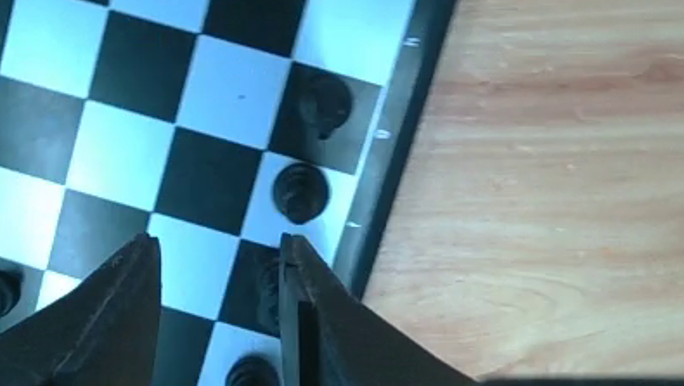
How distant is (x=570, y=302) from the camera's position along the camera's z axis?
28.5 centimetres

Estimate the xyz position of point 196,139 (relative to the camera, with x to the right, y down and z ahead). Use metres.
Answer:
(-0.050, -0.018, 0.248)

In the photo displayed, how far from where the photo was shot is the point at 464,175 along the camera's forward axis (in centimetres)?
27.3

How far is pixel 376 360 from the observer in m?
0.085

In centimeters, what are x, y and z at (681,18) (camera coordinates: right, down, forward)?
(11.4, -6.0, 26.5)

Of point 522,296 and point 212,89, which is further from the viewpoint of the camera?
point 522,296

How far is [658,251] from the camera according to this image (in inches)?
11.12

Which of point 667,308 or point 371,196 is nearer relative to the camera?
point 371,196

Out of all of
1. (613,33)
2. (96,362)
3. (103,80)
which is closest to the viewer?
(96,362)

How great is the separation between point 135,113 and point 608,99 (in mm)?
163

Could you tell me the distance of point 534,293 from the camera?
284 mm

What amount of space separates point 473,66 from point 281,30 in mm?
69

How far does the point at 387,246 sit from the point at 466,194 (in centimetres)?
3.4

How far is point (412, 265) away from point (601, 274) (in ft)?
0.221

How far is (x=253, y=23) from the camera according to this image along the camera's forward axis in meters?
0.241

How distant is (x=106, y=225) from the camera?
25.3 centimetres

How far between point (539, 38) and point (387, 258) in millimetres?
94

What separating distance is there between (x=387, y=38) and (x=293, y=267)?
0.139 m

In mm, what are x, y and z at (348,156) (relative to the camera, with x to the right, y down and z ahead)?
(2, -12, 252)

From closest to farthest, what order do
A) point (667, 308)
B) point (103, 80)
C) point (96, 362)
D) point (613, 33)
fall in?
point (96, 362), point (103, 80), point (613, 33), point (667, 308)

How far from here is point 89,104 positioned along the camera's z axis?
0.244 meters

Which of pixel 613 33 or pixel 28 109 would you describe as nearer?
pixel 28 109

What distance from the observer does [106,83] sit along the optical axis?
0.243 meters
